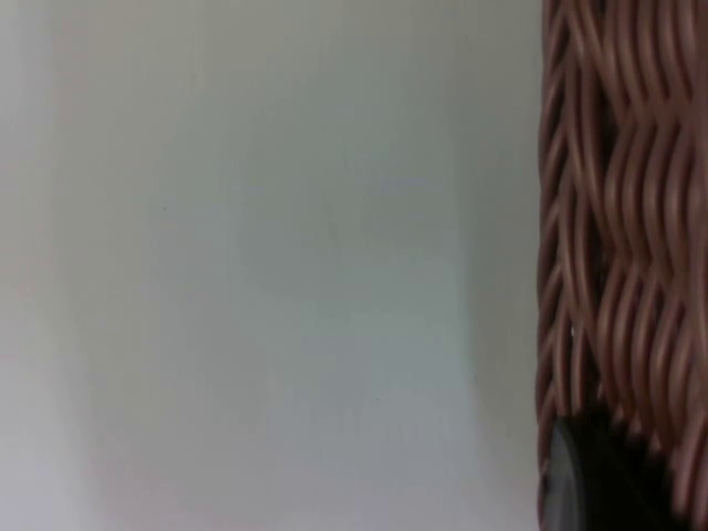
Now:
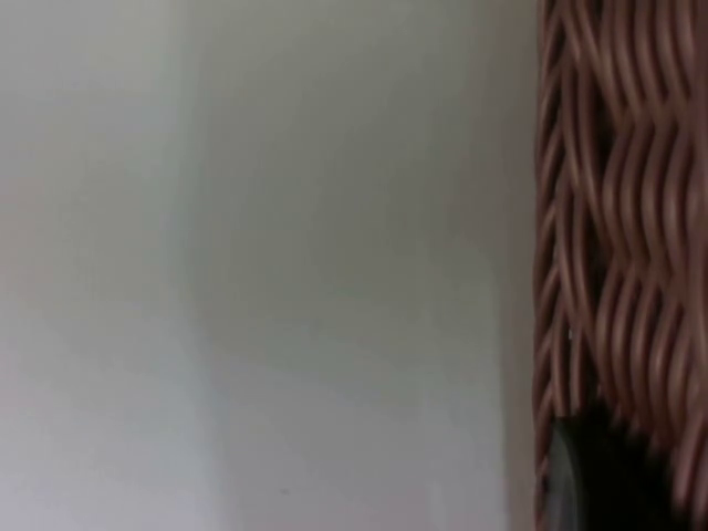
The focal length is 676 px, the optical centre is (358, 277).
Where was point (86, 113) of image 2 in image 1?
out of view
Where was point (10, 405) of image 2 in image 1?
out of view
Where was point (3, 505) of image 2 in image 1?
out of view
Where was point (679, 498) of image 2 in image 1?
on the gripper
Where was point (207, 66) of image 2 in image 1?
out of view
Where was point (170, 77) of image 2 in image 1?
out of view
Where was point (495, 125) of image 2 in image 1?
out of view
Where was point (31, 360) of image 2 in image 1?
out of view
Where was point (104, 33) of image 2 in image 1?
out of view
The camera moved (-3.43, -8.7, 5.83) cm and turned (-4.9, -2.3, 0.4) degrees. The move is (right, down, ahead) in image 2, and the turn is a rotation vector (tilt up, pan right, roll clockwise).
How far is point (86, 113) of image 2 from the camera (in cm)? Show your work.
Match in image 1: out of view, so can't triangulate
Depth ≈ 13.4 cm
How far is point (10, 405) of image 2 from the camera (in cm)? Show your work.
Match in image 1: out of view, so can't triangulate
Depth ≈ 13.5 cm
